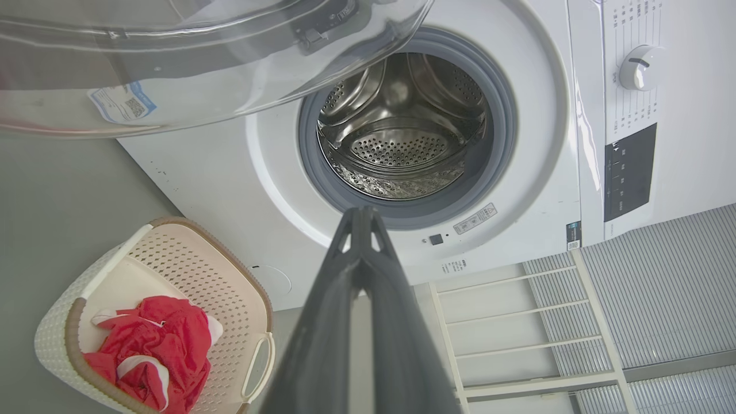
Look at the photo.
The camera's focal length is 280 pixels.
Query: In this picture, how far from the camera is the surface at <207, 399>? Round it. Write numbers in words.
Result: Forty-five centimetres.
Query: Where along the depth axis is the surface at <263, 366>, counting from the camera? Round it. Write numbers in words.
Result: Forty-eight centimetres.
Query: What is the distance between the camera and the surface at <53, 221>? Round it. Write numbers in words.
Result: Forty centimetres.
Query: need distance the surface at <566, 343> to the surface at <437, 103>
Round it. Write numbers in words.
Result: One hundred seventy-one centimetres.
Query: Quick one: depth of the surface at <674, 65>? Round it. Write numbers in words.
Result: Thirty-six centimetres.
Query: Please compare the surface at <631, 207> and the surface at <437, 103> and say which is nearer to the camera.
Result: The surface at <631, 207>.
